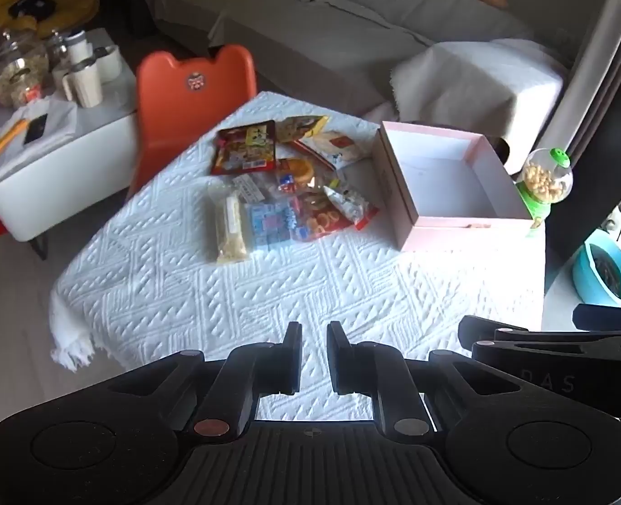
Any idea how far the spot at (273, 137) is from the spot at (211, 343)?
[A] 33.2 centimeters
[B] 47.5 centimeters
A
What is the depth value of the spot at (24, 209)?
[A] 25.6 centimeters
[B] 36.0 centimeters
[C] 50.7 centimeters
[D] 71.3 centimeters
D
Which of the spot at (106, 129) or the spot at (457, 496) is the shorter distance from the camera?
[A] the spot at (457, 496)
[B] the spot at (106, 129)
A
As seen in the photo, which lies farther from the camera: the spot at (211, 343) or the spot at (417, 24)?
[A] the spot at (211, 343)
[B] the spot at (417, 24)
B
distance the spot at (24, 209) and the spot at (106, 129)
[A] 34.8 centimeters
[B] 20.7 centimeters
A
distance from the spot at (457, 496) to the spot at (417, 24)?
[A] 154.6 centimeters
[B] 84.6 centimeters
A
